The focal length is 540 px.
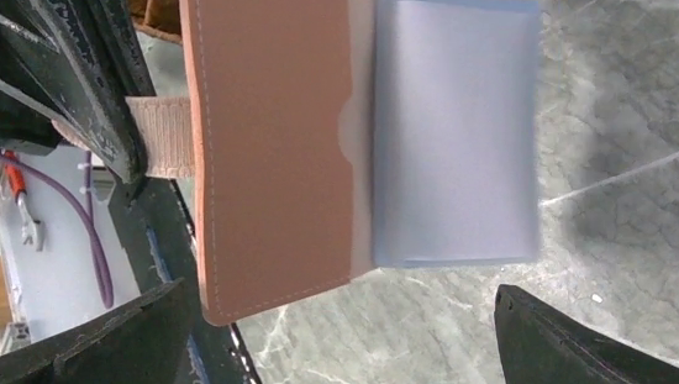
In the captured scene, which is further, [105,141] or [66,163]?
[66,163]

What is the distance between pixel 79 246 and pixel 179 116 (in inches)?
25.08

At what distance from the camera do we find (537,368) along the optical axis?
0.356 feet

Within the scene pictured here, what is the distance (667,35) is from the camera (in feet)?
0.72

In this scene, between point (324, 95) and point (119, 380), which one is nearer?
point (119, 380)

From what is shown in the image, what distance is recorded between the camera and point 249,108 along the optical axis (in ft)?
0.46

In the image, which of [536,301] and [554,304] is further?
[554,304]

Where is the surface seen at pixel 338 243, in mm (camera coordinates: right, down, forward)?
(0, 16, 166)

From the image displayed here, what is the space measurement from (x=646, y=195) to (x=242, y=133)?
17.6 cm

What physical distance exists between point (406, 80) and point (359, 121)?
21mm

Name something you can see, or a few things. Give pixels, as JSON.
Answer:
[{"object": "pale blue-grey panel", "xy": [457, 132]}]

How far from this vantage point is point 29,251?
0.86m

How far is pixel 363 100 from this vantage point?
0.568 ft

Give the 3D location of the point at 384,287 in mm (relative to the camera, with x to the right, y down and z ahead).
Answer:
(28, 58, 325)

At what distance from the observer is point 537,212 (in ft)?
0.84

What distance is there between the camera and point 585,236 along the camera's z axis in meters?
0.24

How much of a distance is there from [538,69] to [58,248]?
0.72 meters

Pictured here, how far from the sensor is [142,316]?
0.385 ft
